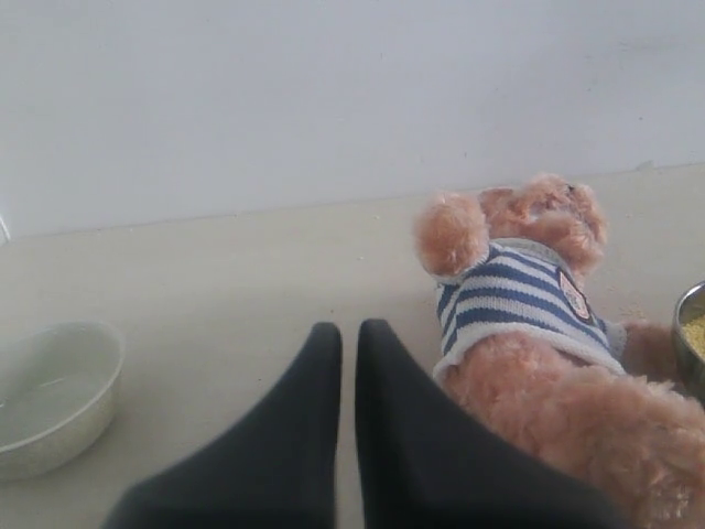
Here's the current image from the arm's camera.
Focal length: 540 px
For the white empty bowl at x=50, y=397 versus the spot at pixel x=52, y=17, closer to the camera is the white empty bowl at x=50, y=397.
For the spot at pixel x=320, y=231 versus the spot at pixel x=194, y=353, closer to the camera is the spot at pixel x=194, y=353.
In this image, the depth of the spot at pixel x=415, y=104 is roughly 69.5cm.
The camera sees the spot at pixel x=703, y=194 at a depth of 65.4cm.
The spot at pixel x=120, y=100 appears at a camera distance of 68.2cm.
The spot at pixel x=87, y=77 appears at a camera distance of 66.8cm.
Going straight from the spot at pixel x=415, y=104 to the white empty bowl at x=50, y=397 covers 51.1cm.
